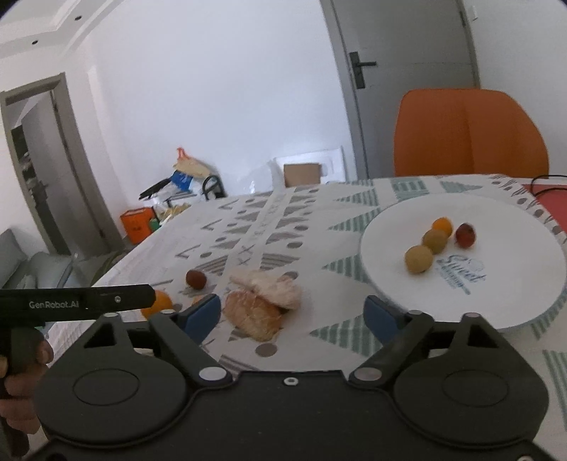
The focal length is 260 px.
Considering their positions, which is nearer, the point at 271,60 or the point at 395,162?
the point at 395,162

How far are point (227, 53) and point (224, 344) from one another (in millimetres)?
1835

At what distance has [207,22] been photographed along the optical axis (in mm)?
1331

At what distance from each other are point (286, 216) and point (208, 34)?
176.2 cm

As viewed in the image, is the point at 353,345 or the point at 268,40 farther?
the point at 268,40

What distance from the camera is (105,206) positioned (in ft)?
7.385

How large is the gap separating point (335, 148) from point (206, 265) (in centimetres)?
146.7

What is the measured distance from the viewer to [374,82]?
133.2 cm

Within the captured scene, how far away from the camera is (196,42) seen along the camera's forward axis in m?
1.429

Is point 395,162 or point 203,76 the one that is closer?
point 395,162

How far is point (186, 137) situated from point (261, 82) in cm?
74.6

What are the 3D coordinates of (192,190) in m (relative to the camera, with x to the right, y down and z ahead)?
(-0.709, -0.311, 1.785)

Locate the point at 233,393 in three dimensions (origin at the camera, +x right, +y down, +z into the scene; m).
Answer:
(-0.013, 0.035, 0.050)

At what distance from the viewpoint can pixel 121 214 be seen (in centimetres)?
239.9

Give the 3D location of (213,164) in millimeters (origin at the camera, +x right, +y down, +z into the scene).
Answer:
(-598, -537, 1912)

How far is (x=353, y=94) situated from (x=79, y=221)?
117.70 inches

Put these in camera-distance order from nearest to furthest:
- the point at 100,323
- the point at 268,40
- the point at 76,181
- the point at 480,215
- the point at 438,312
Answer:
the point at 100,323 → the point at 438,312 → the point at 480,215 → the point at 268,40 → the point at 76,181

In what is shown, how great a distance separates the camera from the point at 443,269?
0.737 ft

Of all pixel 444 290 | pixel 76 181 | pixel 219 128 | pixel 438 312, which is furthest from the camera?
pixel 76 181

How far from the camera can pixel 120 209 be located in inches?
93.79

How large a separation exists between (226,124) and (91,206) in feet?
6.025

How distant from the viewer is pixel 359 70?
1.320 m

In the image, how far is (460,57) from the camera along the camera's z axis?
1070mm
